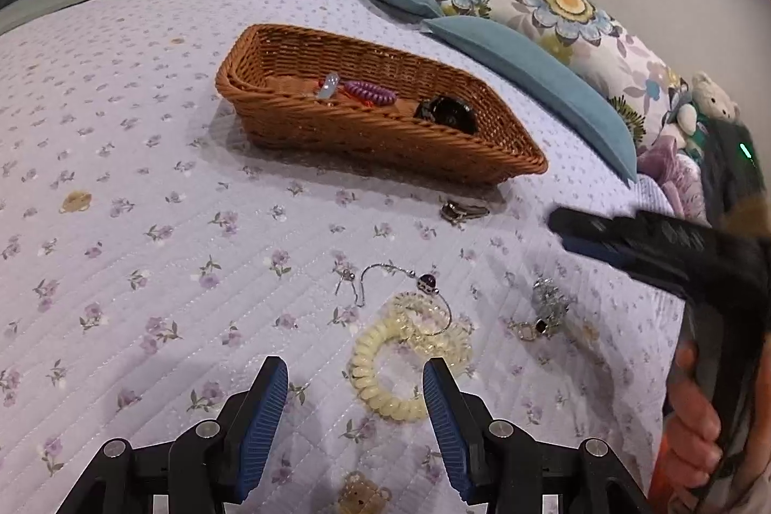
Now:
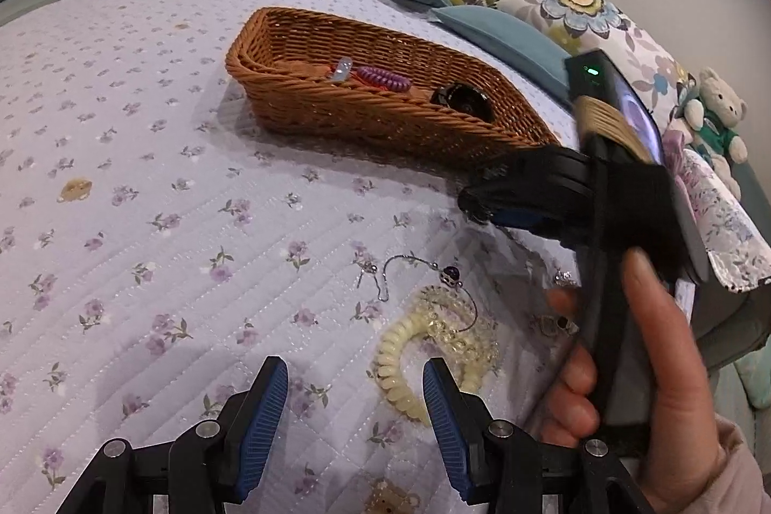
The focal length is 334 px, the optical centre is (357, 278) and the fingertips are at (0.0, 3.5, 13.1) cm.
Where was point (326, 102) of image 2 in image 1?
[310, 119]
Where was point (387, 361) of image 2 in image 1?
[361, 362]
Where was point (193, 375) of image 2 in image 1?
[182, 373]
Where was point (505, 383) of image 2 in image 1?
[479, 385]
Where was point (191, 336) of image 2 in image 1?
[181, 337]
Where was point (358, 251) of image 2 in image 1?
[338, 260]
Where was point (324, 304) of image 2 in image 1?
[304, 309]
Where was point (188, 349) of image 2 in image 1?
[178, 349]
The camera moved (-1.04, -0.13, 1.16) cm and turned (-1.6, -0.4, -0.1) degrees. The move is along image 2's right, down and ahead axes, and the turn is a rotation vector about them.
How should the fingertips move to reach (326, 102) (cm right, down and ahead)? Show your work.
Same point in image 1: (310, 119)
Lens distortion: too large to triangulate
Depth ≈ 18.7 cm
Right of the camera ≈ -1.9 cm
Down from the camera ≈ -11.0 cm
From the fingertips = (right, down, depth) − fingertips = (-1.9, -11.0, 18.7) − (0.0, 3.5, 13.1) = (-1.9, -14.5, 5.6) cm
Between the fingers? no
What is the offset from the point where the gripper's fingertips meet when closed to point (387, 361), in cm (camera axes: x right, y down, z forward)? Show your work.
Same point in image 1: (361, 362)
Lens distortion: small
Without the rotation = (361, 362) rotated by (1.6, 0.4, 0.1) degrees = (363, 352)
Disparity in x = 363 − 387 = -24 px
Pixels from centre = 363 − 357 = 6 px
Depth = (focal length × move right − pixels from centre × move ahead) / disparity = (334 × (-1.04) − 6 × 1.16) / (-24) = (-347.36 − 6.96) / (-24) = -354.32 / (-24) = 14.8 cm
Right of the camera = (x − centre x) × depth / focal length = (387 − 357) × 14.8 / 334 = 1.3 cm
Down from the camera = (y − centre y) × depth / focal length = (361 − 278) × 14.8 / 334 = 3.7 cm
From the fingertips = (right, down, depth) − fingertips = (1.3, 3.7, 14.8) − (0.0, 3.5, 13.1) = (1.3, 0.2, 1.7) cm
Between the fingers? no
